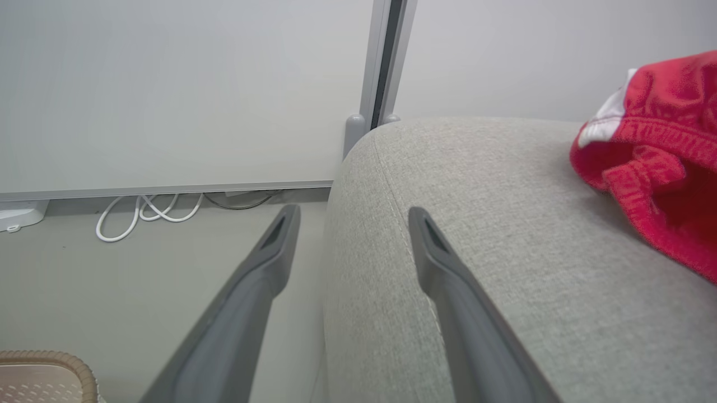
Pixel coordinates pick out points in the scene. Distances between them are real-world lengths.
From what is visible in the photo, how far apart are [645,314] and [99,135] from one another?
69.5 cm

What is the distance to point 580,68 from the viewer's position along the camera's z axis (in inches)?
22.91

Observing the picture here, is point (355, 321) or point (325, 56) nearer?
point (355, 321)

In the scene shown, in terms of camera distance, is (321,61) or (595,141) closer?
(595,141)

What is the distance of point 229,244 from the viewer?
22.16 inches

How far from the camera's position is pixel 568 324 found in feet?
0.361

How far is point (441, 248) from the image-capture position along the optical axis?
0.085m

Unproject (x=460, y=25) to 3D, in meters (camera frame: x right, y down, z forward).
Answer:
(0.186, -0.313, 0.482)

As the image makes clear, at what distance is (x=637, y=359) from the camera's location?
0.317 ft

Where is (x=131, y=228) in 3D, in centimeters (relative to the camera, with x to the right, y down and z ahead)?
(-47.0, 5.9, 55.8)

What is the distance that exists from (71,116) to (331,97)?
0.440 meters

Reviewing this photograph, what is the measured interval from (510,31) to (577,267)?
546 millimetres

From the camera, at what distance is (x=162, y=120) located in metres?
0.474

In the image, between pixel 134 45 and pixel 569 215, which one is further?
pixel 134 45

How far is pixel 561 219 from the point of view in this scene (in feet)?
0.508

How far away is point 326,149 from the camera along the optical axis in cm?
58.7

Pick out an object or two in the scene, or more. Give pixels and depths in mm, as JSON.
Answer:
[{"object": "seat", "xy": [503, 224], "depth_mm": 155}]
